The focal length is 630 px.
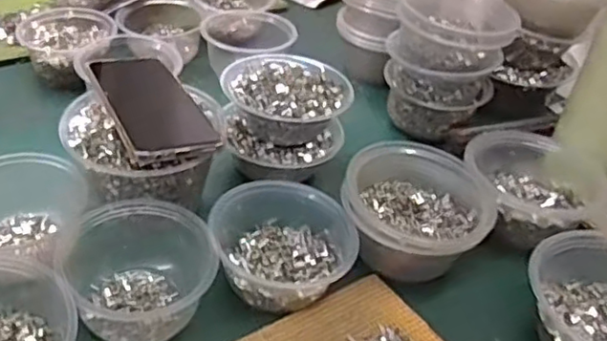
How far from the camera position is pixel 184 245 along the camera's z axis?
0.482 meters

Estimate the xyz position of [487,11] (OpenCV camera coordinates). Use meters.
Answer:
(0.202, -0.178, 0.728)

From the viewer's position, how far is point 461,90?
674mm

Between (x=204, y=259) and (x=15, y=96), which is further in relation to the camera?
(x=15, y=96)

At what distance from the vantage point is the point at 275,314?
49.8 cm

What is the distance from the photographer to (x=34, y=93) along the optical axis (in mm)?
686

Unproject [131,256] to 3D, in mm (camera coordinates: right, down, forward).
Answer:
(-145, 72, 523)

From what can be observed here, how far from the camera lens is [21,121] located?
0.643m

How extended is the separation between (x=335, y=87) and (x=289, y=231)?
0.150 metres

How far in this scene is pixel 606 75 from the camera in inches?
23.91

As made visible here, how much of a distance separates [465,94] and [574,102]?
0.098m

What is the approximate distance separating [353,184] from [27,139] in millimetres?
343

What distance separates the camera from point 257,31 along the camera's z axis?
0.850 meters

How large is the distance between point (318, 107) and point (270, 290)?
0.585 ft

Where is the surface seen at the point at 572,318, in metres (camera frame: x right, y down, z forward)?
(0.200, 0.111, 0.525)

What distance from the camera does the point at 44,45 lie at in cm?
71.6

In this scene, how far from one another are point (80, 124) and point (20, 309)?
0.161 meters

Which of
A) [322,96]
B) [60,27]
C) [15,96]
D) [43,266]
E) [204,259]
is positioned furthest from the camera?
[60,27]

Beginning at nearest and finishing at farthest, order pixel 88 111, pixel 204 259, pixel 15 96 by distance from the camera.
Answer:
pixel 204 259, pixel 88 111, pixel 15 96

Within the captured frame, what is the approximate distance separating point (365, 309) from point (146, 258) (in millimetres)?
180

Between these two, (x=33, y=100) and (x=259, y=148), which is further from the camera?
(x=33, y=100)

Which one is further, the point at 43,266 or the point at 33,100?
the point at 33,100

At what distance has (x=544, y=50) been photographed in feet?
2.349
